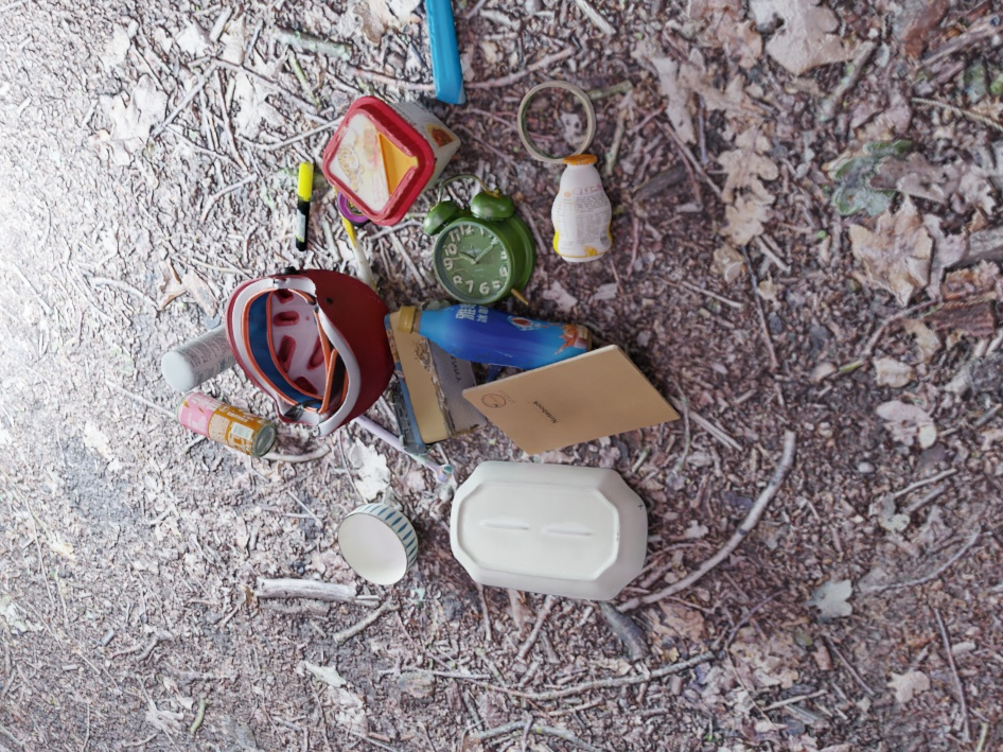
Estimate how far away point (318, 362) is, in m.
1.160
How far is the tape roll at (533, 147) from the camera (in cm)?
103.6
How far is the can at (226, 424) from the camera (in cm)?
143.6
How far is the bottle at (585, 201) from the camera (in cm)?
103.3
